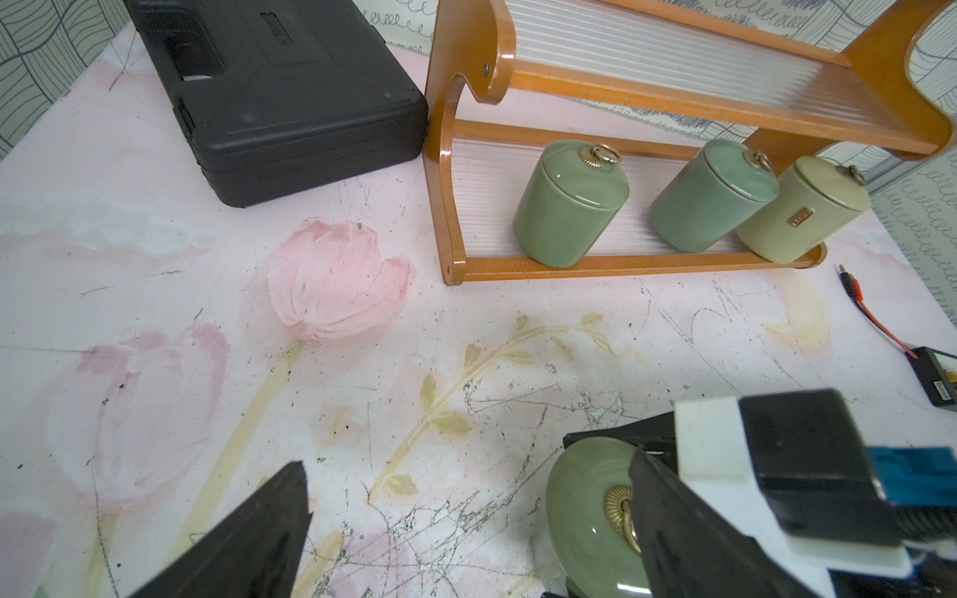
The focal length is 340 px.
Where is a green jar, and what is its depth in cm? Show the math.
Pixel: (822, 200)
Edge pixels: (780, 177), (823, 239)
Span in the image = sqrt((823 - 780)^2 + (239 - 177)^2) = 75 px
Real span ≈ 7.9 cm
Depth = focal length * real span / span in the image = 340 * 7.9 / 75 = 35.8 cm
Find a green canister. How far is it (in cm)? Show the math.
Pixel: (576, 192)
Edge pixels: (528, 183), (610, 220)
Span in the image = sqrt((610 - 528)^2 + (220 - 183)^2) = 90 px
Real span ≈ 6.9 cm
Depth = focal length * real span / span in the image = 340 * 6.9 / 90 = 26.1 cm
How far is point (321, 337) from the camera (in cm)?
25.0
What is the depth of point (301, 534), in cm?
8.9
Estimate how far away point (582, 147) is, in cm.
25.8
